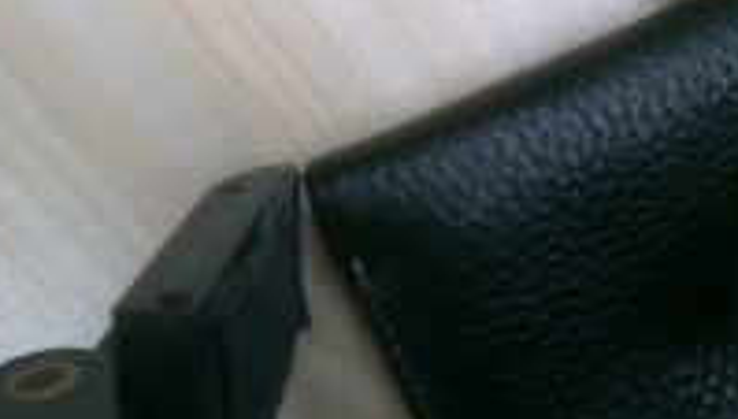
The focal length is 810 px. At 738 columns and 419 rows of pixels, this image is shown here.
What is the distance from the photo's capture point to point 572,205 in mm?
107

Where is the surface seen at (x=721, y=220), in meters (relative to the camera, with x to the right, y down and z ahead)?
(0.042, 0.001, 0.092)

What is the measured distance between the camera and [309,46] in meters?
0.110

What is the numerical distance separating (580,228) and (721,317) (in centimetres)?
2.2

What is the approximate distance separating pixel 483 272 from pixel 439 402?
0.019 m

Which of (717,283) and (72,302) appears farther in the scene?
(72,302)

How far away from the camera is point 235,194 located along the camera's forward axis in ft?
0.288

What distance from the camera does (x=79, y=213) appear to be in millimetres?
112

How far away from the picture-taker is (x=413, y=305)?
0.361 ft

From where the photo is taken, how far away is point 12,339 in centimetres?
11.5

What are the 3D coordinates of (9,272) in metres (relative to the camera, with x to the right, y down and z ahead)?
(-0.048, 0.008, 0.113)

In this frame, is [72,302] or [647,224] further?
[72,302]

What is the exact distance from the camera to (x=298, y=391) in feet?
0.394

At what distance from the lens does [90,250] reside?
0.371 ft

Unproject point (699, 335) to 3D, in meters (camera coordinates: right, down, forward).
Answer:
(0.040, 0.015, 0.094)

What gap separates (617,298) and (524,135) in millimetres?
25

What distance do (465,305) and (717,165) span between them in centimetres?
3.8

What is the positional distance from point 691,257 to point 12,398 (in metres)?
0.071

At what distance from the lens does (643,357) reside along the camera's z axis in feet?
0.325
